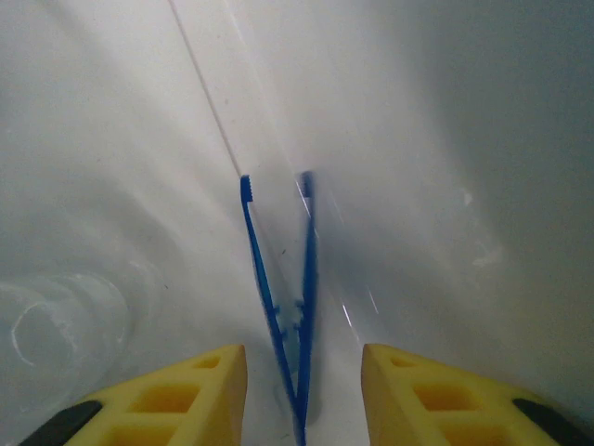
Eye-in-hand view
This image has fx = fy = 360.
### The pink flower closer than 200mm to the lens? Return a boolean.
can't see any pink flower

